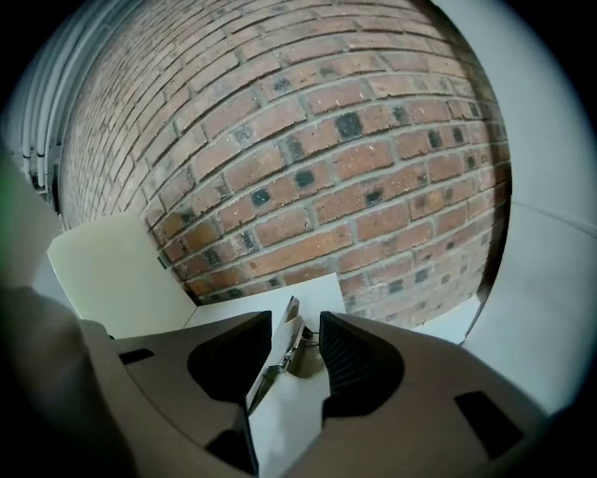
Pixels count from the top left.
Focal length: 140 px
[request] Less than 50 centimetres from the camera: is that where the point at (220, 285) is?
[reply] yes
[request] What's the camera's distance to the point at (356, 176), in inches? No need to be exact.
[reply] 9 inches
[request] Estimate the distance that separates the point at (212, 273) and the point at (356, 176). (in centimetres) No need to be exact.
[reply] 39 centimetres
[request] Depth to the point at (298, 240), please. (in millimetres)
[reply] 275 millimetres
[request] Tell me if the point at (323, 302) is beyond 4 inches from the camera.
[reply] yes
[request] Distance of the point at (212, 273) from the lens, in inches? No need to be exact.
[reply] 13 inches
